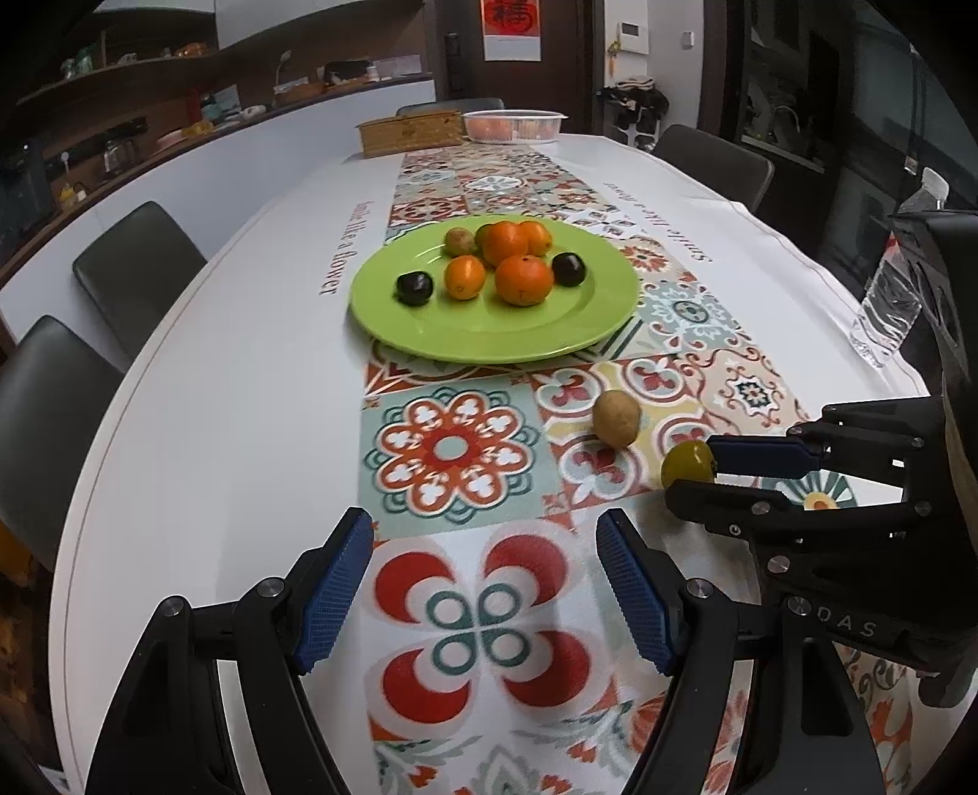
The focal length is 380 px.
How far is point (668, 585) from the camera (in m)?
0.075
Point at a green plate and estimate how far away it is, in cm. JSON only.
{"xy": [489, 331], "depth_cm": 24.2}
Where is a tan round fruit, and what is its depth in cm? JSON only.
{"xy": [618, 419], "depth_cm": 17.1}
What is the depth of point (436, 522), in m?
0.167
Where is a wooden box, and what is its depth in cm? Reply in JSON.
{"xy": [410, 132], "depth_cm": 71.2}
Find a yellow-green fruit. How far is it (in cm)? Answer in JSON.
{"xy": [688, 463], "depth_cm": 14.1}
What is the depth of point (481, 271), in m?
0.260
